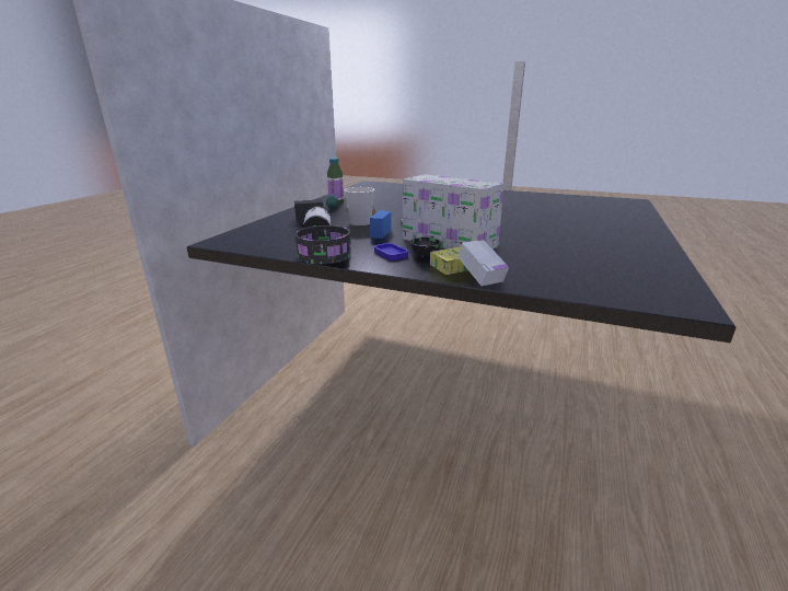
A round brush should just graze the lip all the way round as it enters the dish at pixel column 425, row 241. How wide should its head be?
2.4 inches
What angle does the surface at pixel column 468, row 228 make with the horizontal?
90 deg
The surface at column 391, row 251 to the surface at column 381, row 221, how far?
4.6 inches
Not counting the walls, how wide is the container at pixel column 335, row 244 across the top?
4.3 inches
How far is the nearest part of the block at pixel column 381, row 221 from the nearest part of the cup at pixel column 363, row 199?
1.9 inches
